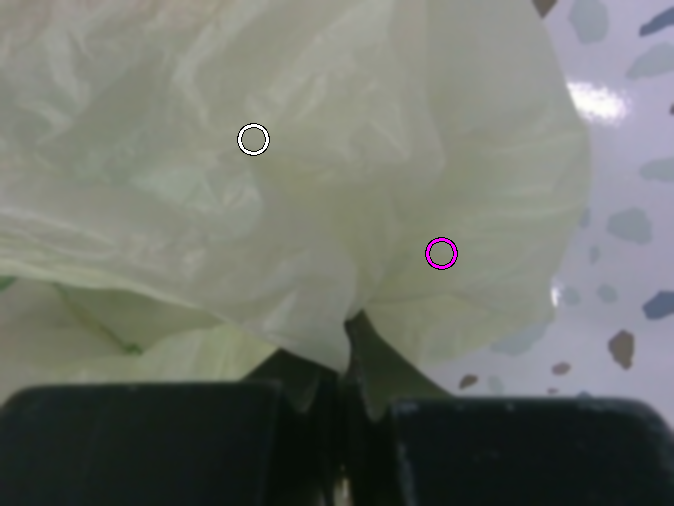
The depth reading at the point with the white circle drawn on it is 15.3 cm.
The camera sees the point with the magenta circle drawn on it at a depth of 17.5 cm.
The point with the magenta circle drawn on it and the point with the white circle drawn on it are 8.0 cm apart.
